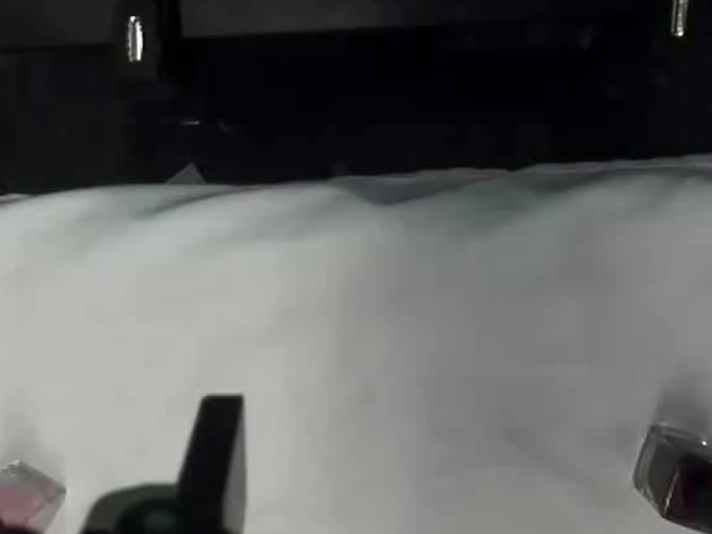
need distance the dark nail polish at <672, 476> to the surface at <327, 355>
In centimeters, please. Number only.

14.1

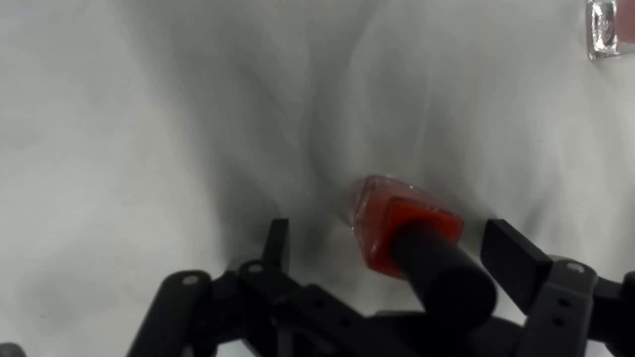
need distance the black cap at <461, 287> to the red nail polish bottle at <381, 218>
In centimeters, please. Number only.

4.1

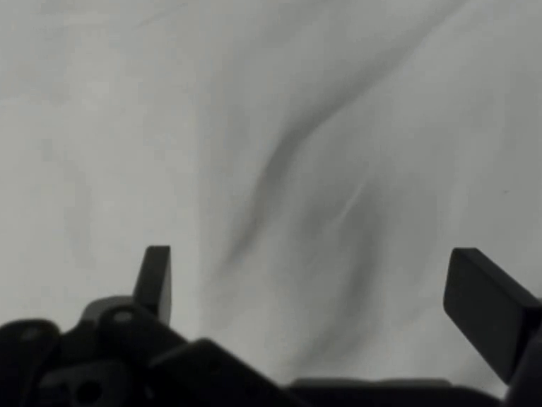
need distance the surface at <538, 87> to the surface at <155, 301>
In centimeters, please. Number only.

22.9

